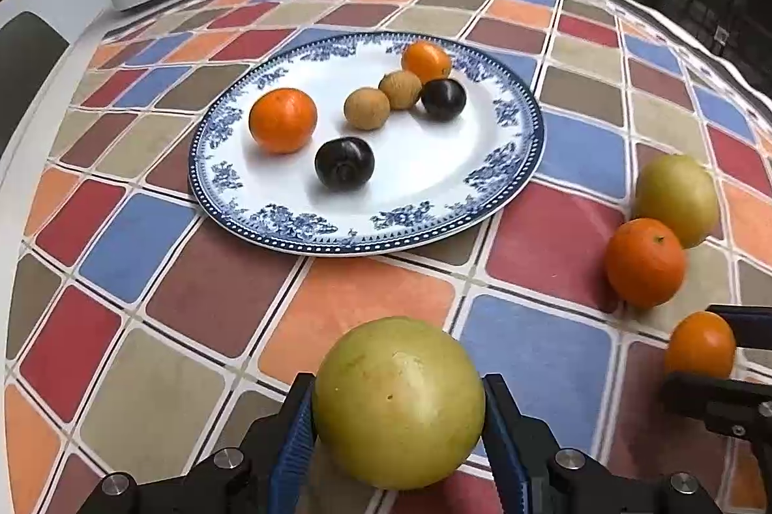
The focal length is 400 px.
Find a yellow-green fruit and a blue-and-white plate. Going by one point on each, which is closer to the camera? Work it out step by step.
Yellow-green fruit: at (397, 396), depth: about 8.8 cm
Blue-and-white plate: at (441, 175), depth: about 20.7 cm
Depths: 8.8 < 20.7
Closer to the camera: yellow-green fruit
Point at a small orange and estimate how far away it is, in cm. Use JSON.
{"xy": [281, 120], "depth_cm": 19.9}
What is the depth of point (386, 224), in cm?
18.2
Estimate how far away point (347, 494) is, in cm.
13.4
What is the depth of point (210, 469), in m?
0.069
